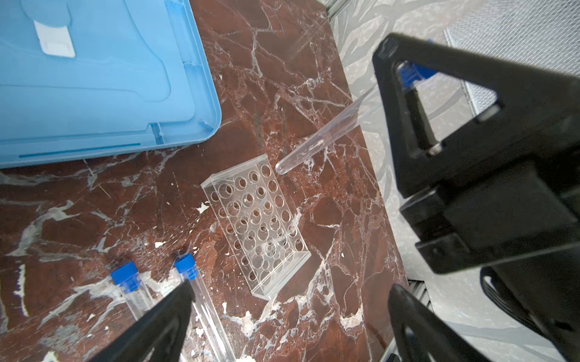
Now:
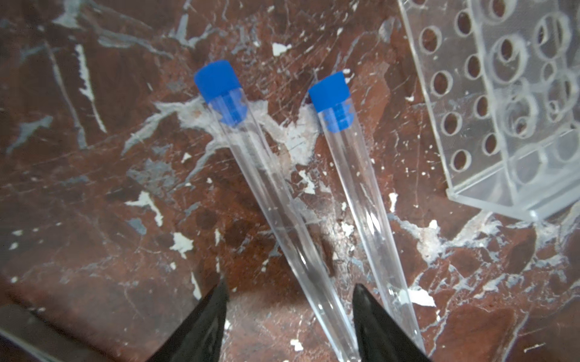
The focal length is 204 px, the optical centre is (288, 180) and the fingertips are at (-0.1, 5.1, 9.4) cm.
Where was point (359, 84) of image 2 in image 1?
[201, 252]
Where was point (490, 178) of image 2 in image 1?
[267, 280]
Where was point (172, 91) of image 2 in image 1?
[88, 278]
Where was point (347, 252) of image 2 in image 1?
[200, 347]
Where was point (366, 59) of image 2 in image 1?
[204, 241]
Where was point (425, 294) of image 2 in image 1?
[250, 358]
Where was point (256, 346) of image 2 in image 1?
out of view
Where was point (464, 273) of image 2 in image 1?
[268, 336]
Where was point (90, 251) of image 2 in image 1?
out of view
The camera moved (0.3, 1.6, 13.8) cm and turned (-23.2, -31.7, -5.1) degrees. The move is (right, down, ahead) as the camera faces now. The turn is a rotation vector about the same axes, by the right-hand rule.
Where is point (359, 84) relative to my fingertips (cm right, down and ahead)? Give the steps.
Match in image 1: (201, 252)
Lens distortion: small, but non-square pixels can throw off triangulation
Estimated depth ≈ 9.7 cm
Right of the camera ≈ 3.4 cm
Down from the camera ≈ -4.3 cm
From the fingertips = (right, down, depth) − fingertips = (3.4, -4.3, 9.7) − (-0.1, 5.1, 9.4) = (3.5, -9.4, 0.3) cm
Between the fingers? no
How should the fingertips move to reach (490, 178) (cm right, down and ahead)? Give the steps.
Match in image 1: (267, 280)
Lens distortion: small
Without the rotation = (267, 280) rotated by (23.2, 31.7, 5.1) degrees = (379, 196)
Shift in x = 379 − 490 = -111 px
Pixels from centre = 379 − 288 = 91 px
Depth = (focal length × move right − pixels from centre × move ahead) / shift = (204 × 0.3 − 91 × 13.8) / (-111) = (61.2 − 1255.8) / (-111) = -1194.6 / (-111) = 10.8 cm
Right of the camera = (x − centre x) × depth / focal length = (490 − 288) × 10.8 / 204 = 10.7 cm
Down from the camera = (y − centre y) × depth / focal length = (178 − 180) × 10.8 / 204 = -0.1 cm
From the fingertips = (right, down, depth) − fingertips = (10.7, -0.1, 10.8) − (-0.1, 5.1, 9.4) = (10.8, -5.2, 1.4) cm
Between the fingers? no
